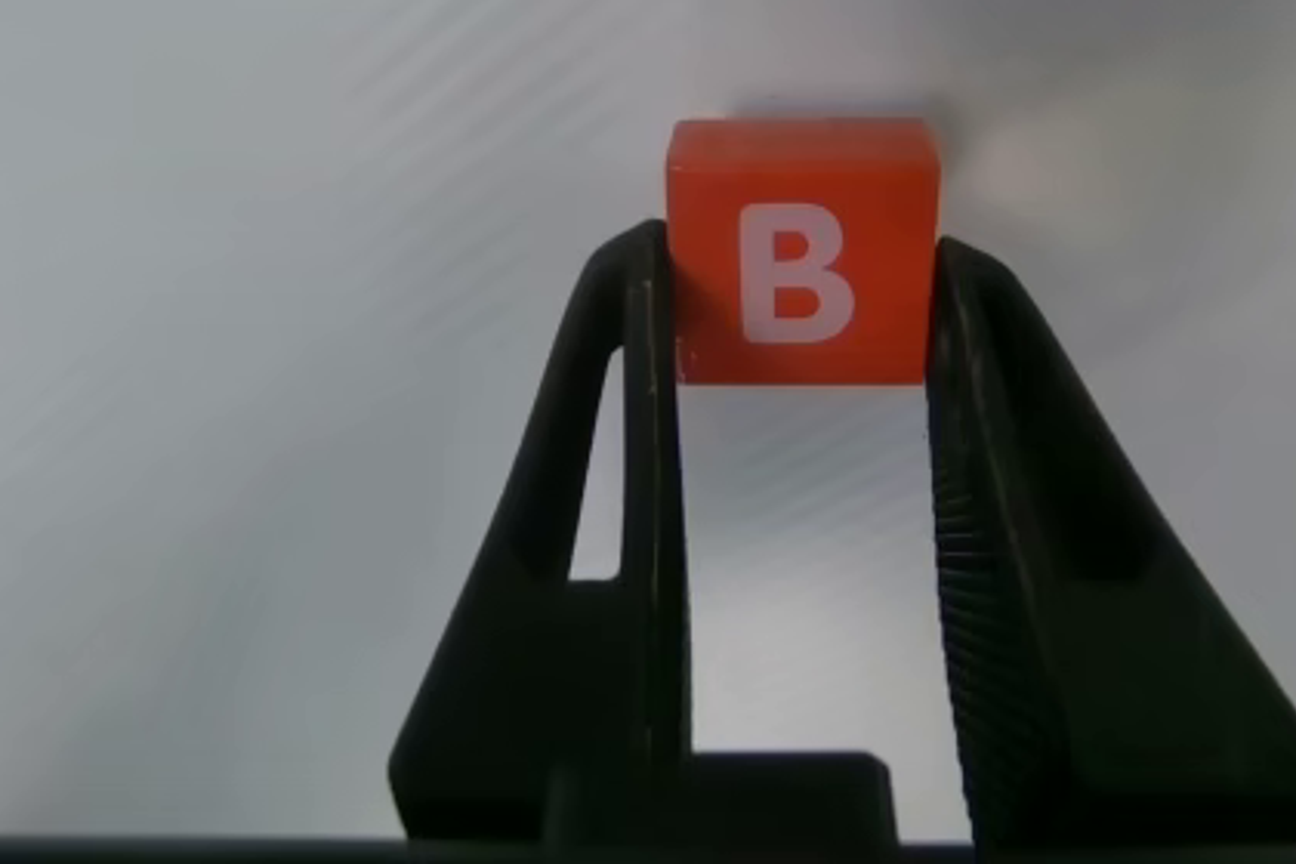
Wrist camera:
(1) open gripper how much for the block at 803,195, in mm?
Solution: The block at 803,195: about 30 millimetres.
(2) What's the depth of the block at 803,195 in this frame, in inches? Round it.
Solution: Approximately 4 inches.
